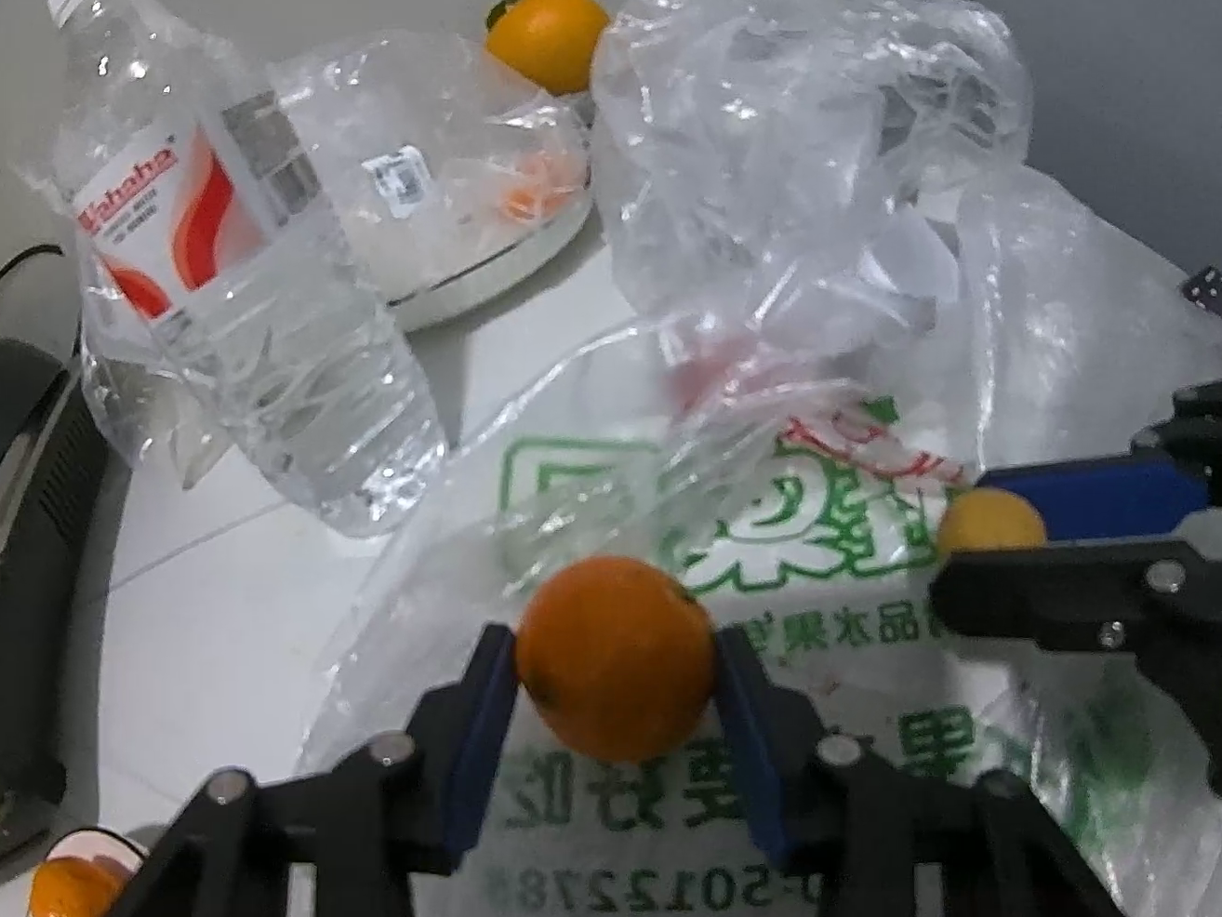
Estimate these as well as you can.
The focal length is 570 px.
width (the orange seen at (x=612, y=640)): 4.0 centimetres.
